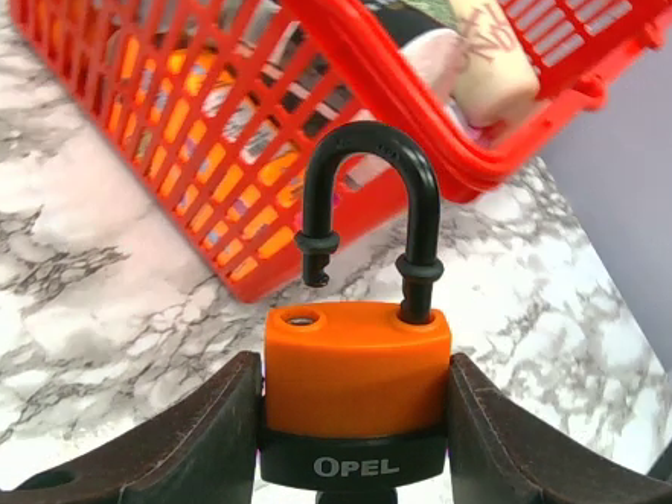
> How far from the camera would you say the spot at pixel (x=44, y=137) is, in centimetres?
40.8 centimetres
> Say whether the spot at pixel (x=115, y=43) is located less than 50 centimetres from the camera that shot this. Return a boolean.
True
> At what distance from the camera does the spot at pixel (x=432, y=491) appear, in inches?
17.4 inches
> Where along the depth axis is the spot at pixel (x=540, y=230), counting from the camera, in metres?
0.682 metres
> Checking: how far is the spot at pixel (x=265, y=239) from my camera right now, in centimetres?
35.5 centimetres
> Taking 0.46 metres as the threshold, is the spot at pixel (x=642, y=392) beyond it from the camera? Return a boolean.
True
